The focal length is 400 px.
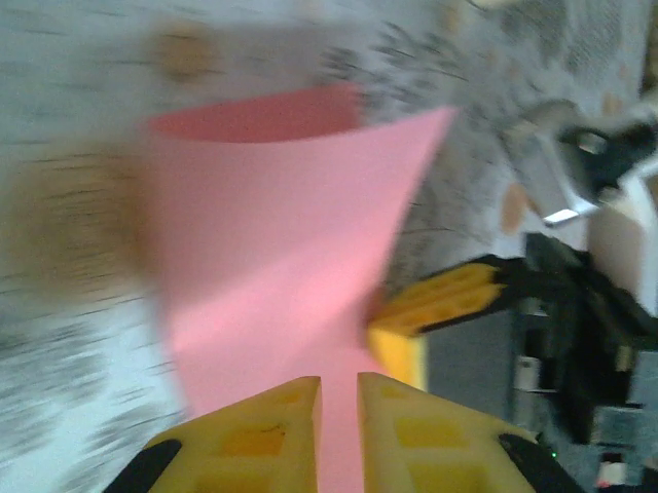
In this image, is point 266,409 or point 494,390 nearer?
point 266,409

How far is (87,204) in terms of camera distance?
10.0 cm

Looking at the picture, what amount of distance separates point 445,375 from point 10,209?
0.487 ft

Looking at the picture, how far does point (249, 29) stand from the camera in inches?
4.78

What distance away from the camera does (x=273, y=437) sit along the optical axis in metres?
0.070

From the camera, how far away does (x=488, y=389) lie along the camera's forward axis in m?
0.155

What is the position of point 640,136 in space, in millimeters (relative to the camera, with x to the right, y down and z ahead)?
(96, -35, 124)

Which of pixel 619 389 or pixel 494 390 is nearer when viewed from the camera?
pixel 619 389

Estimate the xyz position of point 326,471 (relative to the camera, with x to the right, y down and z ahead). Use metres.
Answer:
(-0.003, 0.106, 0.187)

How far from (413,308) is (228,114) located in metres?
0.111

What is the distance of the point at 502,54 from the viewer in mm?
232

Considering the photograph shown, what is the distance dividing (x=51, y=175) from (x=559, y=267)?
0.174 meters

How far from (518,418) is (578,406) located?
0.030 meters

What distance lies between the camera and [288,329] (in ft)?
0.507

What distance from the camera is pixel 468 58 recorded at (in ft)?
0.683

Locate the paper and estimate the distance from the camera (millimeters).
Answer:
(279, 257), 145 millimeters

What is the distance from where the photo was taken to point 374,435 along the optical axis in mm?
64

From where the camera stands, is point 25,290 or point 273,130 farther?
point 273,130
